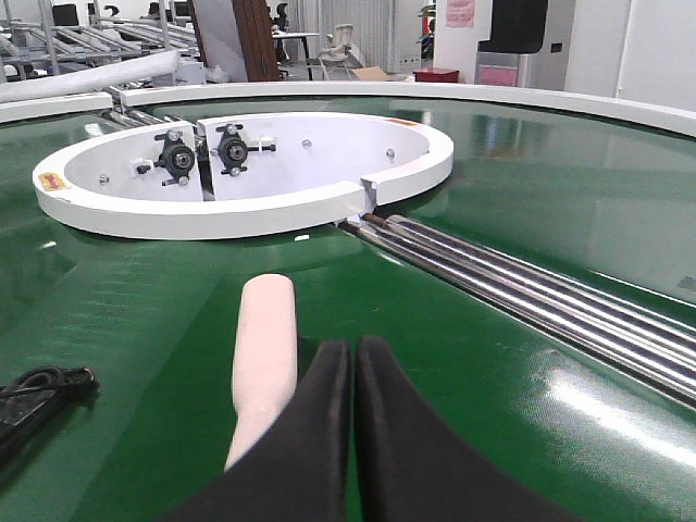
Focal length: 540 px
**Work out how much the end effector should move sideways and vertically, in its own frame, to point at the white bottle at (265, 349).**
0.048 metres left, 0.103 metres down

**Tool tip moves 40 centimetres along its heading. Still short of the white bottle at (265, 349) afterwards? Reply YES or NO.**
NO

